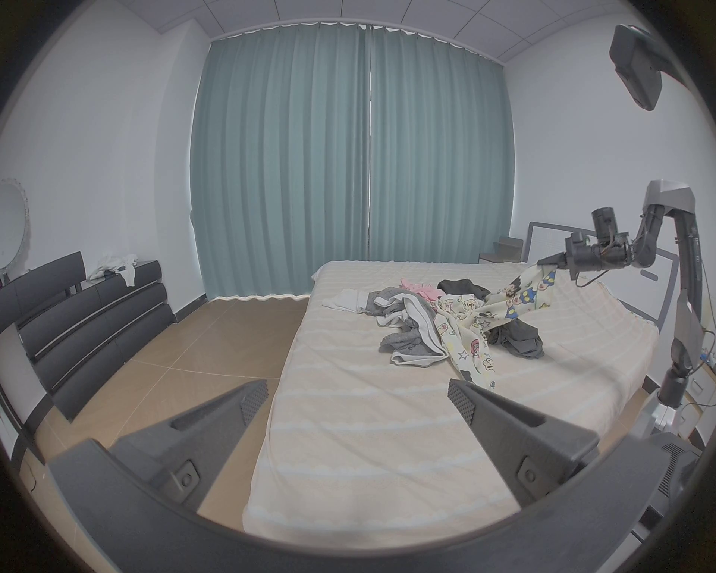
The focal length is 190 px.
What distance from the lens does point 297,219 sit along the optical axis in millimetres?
1635

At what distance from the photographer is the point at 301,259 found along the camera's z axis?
69.61 inches

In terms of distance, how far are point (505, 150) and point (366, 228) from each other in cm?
184.1

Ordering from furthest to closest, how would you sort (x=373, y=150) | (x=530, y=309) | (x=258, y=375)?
(x=373, y=150)
(x=258, y=375)
(x=530, y=309)

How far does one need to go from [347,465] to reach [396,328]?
1.319 ft

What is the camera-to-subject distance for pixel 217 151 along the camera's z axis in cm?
127.4

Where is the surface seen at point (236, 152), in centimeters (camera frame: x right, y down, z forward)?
(-107.2, -118.8, 132.0)

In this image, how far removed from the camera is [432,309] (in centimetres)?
51.0

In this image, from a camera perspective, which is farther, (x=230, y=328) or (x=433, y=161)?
(x=433, y=161)

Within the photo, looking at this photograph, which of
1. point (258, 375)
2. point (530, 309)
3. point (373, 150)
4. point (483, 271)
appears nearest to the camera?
point (530, 309)

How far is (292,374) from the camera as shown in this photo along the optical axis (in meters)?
0.393

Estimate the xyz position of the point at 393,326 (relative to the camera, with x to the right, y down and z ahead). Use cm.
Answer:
(11.1, 12.3, 57.6)

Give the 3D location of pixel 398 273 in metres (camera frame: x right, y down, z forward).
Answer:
(0.250, -0.082, 1.168)

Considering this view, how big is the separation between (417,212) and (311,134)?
3.887 ft

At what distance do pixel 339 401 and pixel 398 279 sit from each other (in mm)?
799

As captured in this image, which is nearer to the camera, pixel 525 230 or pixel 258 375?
pixel 258 375

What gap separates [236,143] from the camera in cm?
129.0

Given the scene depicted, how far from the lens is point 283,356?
1.050 meters

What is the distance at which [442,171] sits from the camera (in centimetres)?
158.1

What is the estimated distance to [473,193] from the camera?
1.676 m

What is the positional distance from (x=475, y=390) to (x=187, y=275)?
84.24 inches

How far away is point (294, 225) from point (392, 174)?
3.243 feet

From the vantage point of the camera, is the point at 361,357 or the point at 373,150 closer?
the point at 361,357
